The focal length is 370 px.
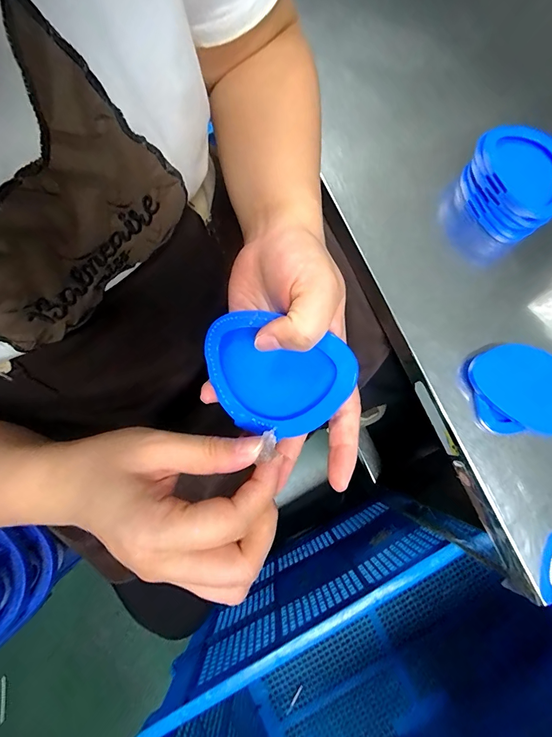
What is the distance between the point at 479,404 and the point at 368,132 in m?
0.317

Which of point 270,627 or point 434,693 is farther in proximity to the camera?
point 434,693

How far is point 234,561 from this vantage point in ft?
0.568

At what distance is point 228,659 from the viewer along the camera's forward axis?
24.38 inches

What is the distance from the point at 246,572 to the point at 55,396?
249 mm

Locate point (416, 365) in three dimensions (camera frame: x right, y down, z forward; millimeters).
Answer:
(141, -3, 367)

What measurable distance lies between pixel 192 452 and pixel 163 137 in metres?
0.171

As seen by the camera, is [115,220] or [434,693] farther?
[434,693]

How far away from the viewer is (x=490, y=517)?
1.128 feet

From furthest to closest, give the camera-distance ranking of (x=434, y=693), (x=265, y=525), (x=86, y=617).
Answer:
(x=86, y=617) > (x=434, y=693) > (x=265, y=525)

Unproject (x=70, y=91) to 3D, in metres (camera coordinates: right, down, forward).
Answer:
(-0.090, -0.121, 0.160)

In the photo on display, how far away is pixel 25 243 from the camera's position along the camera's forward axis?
179mm

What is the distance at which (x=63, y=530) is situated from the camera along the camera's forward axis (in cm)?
42.0

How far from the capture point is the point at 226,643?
0.661 m

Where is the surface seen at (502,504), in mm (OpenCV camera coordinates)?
(207, 124, 334)

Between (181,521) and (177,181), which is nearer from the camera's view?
(181,521)

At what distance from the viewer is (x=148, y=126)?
0.190 metres

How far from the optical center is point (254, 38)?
0.855 feet

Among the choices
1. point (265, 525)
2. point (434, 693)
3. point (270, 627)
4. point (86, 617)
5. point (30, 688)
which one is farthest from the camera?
point (86, 617)

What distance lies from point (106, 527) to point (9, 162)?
0.169 meters

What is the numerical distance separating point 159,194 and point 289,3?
0.624 feet

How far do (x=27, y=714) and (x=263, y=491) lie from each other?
1616 mm

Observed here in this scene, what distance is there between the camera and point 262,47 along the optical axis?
263mm
